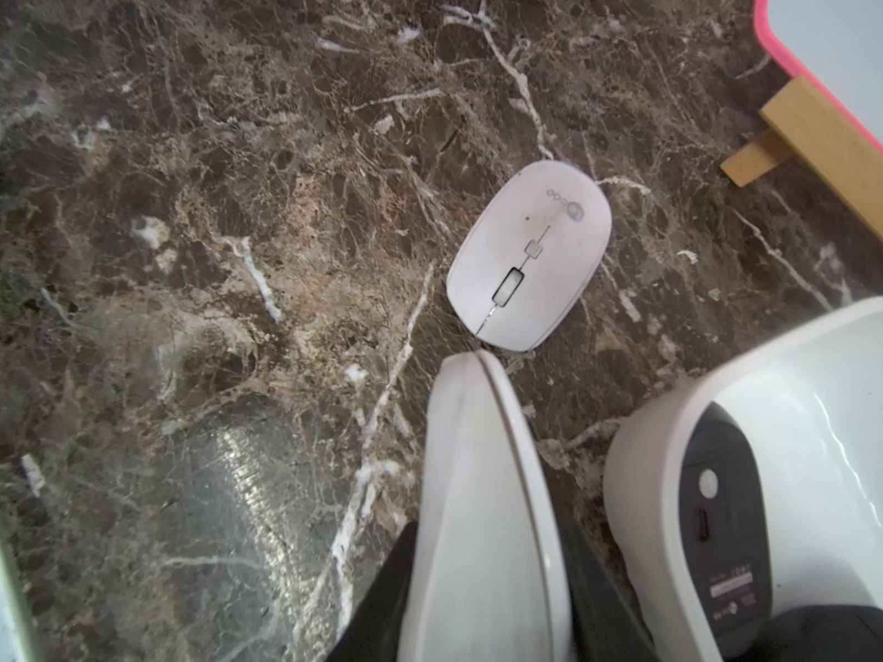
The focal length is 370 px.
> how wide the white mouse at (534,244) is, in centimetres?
5.9 cm, roughly.
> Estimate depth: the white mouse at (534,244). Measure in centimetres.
17.1 cm or so.
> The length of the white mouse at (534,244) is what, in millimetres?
Best guess, 92 mm.
